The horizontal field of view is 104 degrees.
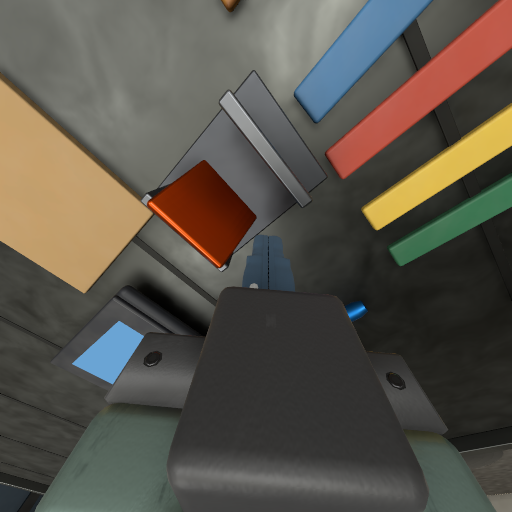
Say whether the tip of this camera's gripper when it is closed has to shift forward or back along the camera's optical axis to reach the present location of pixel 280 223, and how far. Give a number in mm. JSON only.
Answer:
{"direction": "forward", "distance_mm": 56}

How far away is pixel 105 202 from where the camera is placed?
21.3 cm

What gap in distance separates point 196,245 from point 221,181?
0.068 metres

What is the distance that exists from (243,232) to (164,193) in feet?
0.232

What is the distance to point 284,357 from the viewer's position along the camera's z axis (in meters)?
0.034

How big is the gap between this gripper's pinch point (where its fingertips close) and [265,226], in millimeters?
39

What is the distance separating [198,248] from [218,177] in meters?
0.071

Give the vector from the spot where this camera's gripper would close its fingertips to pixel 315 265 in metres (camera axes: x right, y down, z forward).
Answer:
(0.065, 0.022, 0.080)

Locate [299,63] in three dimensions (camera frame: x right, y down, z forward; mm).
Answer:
(35, -154, 158)

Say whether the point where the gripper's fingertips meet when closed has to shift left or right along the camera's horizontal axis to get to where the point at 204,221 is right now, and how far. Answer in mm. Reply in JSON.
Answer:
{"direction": "left", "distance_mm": 51}

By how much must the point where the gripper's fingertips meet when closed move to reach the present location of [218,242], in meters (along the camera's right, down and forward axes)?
(-0.041, -0.001, -0.006)

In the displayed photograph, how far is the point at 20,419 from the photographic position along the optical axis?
1.775ft

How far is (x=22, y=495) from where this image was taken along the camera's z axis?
1828 mm

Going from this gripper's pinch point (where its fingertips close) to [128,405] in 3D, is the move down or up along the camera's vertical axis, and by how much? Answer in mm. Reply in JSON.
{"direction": "down", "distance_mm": 44}

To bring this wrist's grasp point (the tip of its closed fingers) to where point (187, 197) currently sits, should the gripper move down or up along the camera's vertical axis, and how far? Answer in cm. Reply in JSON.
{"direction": "up", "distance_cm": 3.6}

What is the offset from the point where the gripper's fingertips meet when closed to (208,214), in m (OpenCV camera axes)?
(-0.049, -0.024, -0.006)

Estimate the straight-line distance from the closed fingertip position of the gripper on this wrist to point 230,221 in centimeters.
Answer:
3.9

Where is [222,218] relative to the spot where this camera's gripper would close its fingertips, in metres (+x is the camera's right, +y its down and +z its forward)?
(-0.039, -0.022, 0.002)

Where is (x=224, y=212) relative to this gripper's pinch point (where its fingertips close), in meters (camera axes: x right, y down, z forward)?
(-0.037, -0.028, 0.005)

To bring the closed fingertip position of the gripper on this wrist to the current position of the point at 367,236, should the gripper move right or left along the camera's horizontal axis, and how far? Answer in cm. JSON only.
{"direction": "right", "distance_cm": 11.8}
